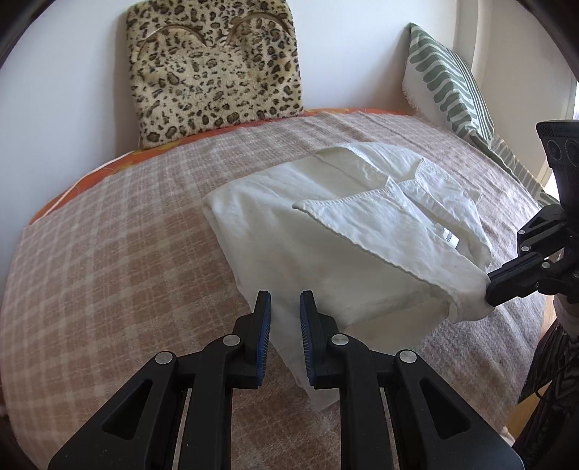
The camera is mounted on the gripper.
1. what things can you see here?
white garment, bed, leopard-print item, patterned pillow, black grippers
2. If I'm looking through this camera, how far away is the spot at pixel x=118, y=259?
18 centimetres
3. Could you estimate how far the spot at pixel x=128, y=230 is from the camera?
20 centimetres
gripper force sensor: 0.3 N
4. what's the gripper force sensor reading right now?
the gripper force sensor reads 0.3 N.
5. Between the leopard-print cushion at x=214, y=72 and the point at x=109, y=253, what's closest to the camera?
the point at x=109, y=253
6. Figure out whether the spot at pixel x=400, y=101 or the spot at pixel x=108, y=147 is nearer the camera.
the spot at pixel x=108, y=147
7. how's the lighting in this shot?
it's bright and soft, like daylight, and the scene is easy to make out.
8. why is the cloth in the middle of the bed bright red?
it isn't red, it's white.
